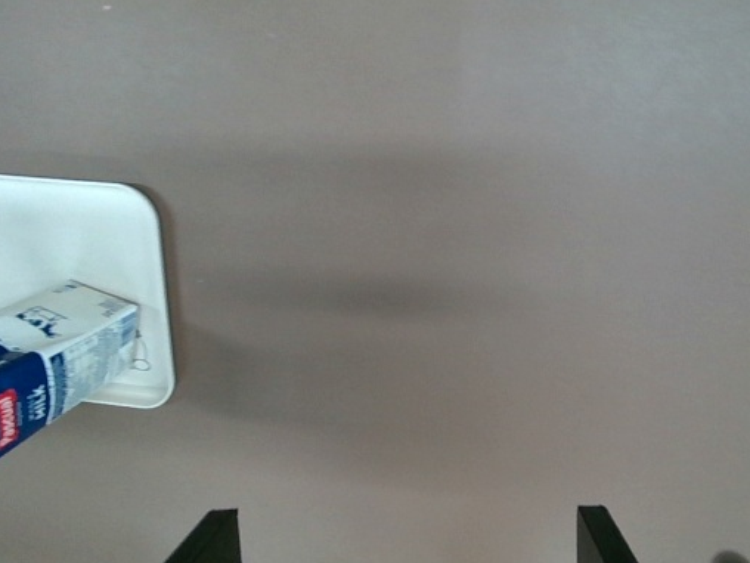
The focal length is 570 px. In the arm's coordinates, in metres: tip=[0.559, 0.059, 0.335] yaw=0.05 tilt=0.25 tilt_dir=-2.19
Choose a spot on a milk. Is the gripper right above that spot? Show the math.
Milk: at (37, 374)
Where the gripper would land: (491, 257)
Gap right in the image ~ -0.333 m
Gap up in the image ~ -0.067 m
Image right, in the arm's axes = (cos(yaw), sin(yaw)) = (cos(0.05), sin(0.05)) = (0.999, 0.050)
Image up, in the arm's axes = (-sin(yaw), cos(yaw)) = (-0.050, 0.999)
Move = gap right * image right + gap up * image up = -0.333 * (0.999, 0.050) + (-0.067) * (-0.050, 0.999) = (-0.329, -0.084) m
New position = tip + move = (0.559, 0.059) + (-0.329, -0.084) = (0.230, -0.025) m
Distance to move = sqrt((-0.329)**2 + (-0.084)**2) = 0.340 m
Lined up (within 0.02 m)? 0.340 >= 0.02, so no
